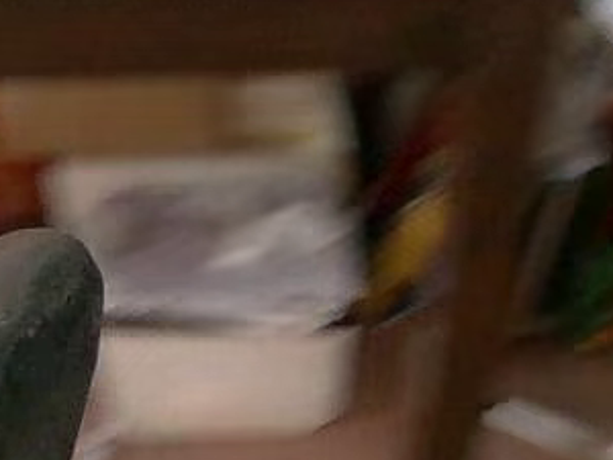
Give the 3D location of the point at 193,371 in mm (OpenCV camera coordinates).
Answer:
(-128, 159, 943)

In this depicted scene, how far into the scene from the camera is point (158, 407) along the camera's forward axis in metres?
0.993

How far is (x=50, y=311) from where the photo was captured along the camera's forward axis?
0.082 m

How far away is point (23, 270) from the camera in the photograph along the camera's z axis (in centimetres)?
8.6

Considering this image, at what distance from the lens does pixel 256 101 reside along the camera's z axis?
3.395ft

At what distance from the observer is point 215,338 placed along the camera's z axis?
903mm

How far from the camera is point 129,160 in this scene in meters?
1.036

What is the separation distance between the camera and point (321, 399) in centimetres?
99.4

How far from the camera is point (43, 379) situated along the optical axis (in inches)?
3.16

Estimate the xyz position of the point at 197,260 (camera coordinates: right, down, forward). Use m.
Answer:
(-0.119, 0.034, 0.914)

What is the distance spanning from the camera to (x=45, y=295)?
0.083m
